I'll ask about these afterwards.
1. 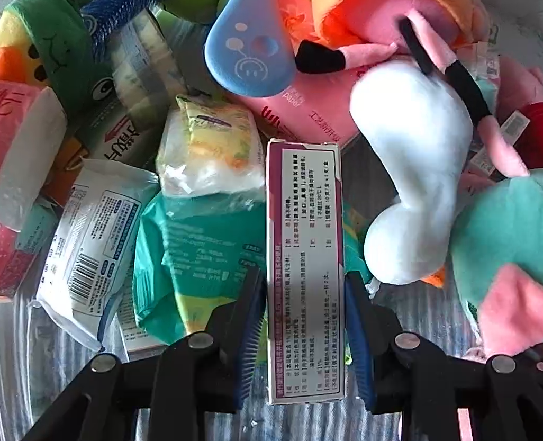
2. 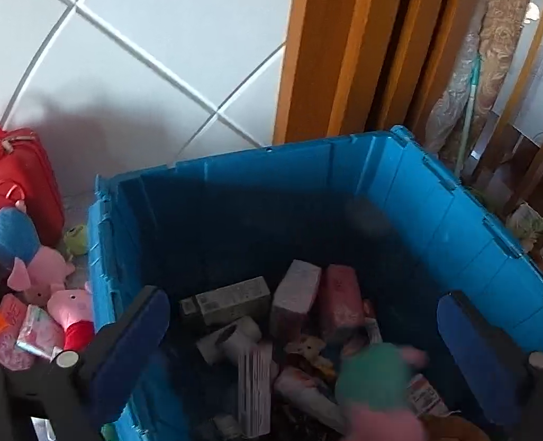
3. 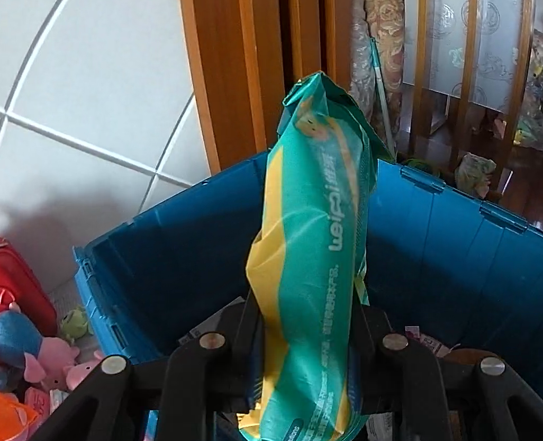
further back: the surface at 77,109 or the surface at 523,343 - the surface at 77,109
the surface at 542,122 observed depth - 2301 millimeters
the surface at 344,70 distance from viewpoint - 914 millimeters
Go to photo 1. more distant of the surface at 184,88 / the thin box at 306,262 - the surface at 184,88
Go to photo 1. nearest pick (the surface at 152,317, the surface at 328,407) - the surface at 152,317
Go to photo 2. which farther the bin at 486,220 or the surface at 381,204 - the surface at 381,204
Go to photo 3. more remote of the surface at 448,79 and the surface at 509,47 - the surface at 448,79
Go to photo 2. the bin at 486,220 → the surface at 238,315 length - 382 millimeters
